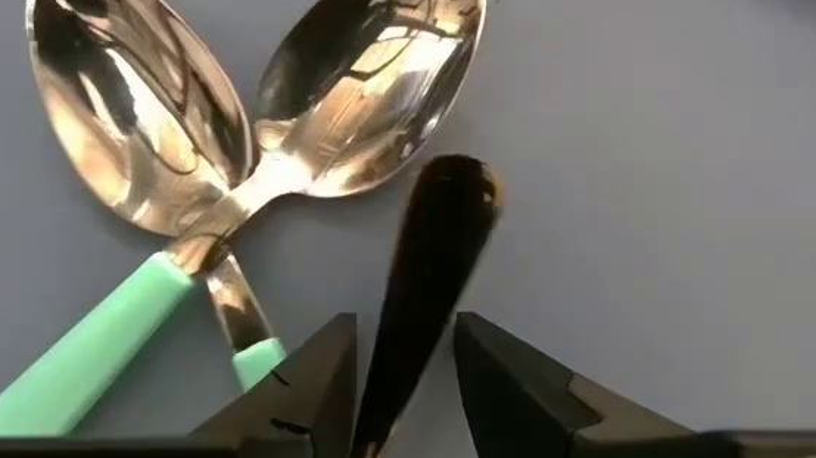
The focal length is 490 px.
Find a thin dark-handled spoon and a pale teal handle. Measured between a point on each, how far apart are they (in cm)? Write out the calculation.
Thin dark-handled spoon: at (454, 208), depth ≈ 10.0 cm
Pale teal handle: at (41, 405), depth ≈ 10.7 cm
Offset in the image plane ≈ 10.0 cm
Depth offset = 10.7 - 10.0 = 0.7 cm
Total distance = sqrt(offset in the image plane^2 + depth offset^2) = sqrt(10.0^2 + 0.7^2) = 10.0 cm
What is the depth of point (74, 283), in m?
0.12
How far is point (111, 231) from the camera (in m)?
0.12
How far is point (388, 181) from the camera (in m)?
0.11
